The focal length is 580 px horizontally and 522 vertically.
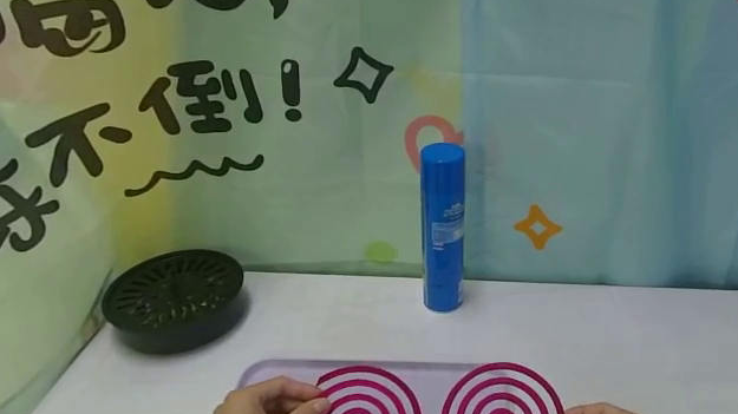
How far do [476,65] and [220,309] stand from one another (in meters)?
0.455

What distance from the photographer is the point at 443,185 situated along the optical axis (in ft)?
2.121

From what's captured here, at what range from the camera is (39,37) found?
590 mm

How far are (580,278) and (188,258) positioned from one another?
1.714 ft

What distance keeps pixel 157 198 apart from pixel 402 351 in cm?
38.2

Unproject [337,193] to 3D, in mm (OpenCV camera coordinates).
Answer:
(-40, -21, 796)

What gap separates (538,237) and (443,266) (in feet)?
0.499

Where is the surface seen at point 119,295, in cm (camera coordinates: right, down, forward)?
(-29.9, 11.9, 76.6)

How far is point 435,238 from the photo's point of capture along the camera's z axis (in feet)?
2.221

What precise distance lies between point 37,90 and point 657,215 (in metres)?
0.707

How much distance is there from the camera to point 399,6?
2.053ft

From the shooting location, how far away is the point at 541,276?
795mm

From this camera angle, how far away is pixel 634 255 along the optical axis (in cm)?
74.6

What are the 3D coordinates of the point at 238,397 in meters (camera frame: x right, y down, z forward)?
(-0.110, 0.183, 0.535)

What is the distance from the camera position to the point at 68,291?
2.302ft

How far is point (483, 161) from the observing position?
27.83 inches

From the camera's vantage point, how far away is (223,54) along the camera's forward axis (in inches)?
27.22

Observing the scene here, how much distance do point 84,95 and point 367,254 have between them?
401 millimetres
